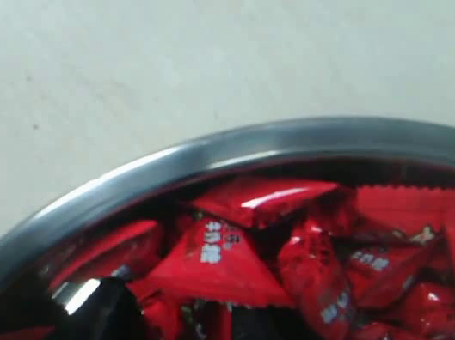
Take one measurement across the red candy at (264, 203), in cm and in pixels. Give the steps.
Physical size ≈ 1.2 cm
Edges: (263, 227), (266, 177)
Size in the image = sqrt((266 - 263)^2 + (227 - 177)^2) = 50 px
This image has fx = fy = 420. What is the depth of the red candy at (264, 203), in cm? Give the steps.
Depth = focal length * physical size / size in the image = 420 * 1.2 / 50 = 10.1 cm
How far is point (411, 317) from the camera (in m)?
0.108
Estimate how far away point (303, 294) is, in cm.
9.3
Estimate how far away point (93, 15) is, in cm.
11.5
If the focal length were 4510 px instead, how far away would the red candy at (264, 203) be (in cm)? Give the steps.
Depth = focal length * physical size / size in the image = 4510 * 1.2 / 50 = 108.2 cm
